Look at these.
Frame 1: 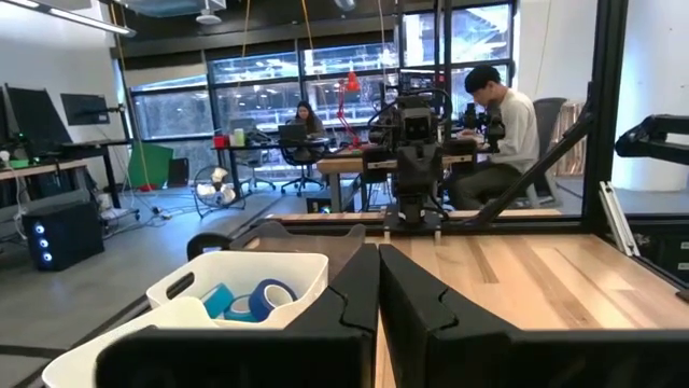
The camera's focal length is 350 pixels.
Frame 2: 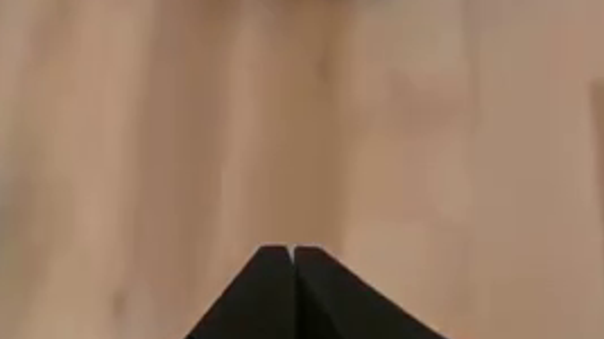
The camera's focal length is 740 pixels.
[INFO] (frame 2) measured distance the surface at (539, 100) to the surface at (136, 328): 0.17 meters.
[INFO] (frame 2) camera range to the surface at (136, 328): 0.25 meters.
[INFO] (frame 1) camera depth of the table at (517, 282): 0.53 meters.
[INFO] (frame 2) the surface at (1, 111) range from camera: 0.28 meters.
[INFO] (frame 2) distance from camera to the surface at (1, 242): 0.26 meters.
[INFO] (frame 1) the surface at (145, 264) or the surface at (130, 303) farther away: The surface at (145, 264).
